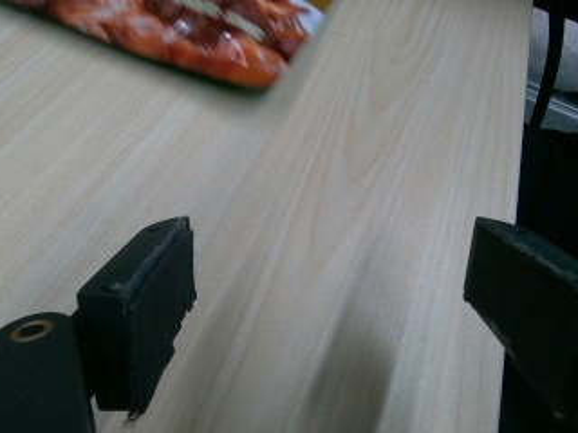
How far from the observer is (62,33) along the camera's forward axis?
0.567 ft

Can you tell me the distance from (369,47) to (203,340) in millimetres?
162

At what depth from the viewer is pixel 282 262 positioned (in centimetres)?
13.6

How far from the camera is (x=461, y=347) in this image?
131 mm

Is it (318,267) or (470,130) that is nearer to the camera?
(318,267)

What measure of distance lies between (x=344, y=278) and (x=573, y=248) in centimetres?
20.0

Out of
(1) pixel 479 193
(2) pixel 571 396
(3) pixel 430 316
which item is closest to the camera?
(2) pixel 571 396

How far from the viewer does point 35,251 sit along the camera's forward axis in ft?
0.41

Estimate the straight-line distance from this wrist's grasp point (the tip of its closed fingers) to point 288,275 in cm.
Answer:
2.7

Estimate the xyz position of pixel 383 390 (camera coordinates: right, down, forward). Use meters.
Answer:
(0.029, 0.054, 0.120)

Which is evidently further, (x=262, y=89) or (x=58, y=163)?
(x=262, y=89)

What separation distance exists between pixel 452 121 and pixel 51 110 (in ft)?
0.56

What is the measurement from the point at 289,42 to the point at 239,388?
0.471 feet

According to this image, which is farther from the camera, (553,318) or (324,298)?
(324,298)

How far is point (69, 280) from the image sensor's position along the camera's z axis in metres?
0.12

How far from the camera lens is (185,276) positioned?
8.9 cm

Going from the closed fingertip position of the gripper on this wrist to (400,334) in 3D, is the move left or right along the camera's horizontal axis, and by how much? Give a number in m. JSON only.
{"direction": "right", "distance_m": 0.025}

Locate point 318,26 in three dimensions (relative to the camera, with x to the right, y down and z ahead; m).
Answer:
(0.015, -0.098, 0.201)

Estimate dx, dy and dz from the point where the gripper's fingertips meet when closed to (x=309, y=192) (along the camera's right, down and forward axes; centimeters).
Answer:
(-0.4, -1.7, 3.8)

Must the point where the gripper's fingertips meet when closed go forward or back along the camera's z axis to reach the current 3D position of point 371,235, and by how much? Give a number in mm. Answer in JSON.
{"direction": "forward", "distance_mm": 33}

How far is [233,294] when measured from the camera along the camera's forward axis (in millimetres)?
128

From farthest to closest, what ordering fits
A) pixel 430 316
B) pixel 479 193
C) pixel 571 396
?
pixel 479 193 → pixel 430 316 → pixel 571 396

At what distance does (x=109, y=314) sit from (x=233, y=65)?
124 mm

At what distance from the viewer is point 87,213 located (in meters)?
0.13

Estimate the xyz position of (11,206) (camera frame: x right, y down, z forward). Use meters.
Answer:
(-0.092, -0.003, 0.131)

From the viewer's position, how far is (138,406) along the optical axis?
0.225 feet

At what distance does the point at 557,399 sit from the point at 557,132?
0.31 meters
